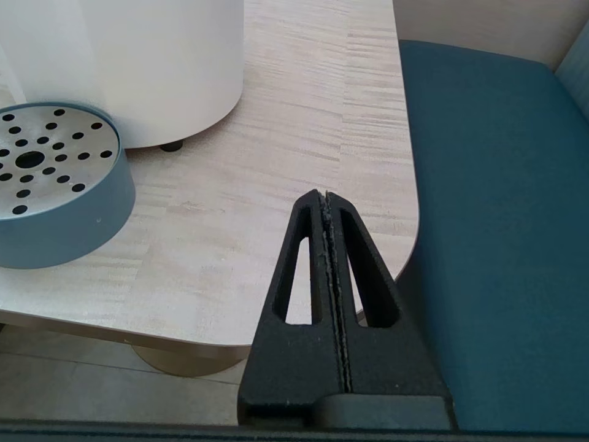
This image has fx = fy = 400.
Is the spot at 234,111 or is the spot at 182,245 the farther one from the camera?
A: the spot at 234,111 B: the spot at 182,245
A

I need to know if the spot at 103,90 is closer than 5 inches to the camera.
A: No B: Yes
A

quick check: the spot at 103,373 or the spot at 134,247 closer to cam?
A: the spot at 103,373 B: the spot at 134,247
B

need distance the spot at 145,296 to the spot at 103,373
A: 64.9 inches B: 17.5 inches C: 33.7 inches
C

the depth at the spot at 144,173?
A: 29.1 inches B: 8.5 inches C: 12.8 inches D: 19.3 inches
C

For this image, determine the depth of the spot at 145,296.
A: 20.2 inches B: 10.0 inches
B

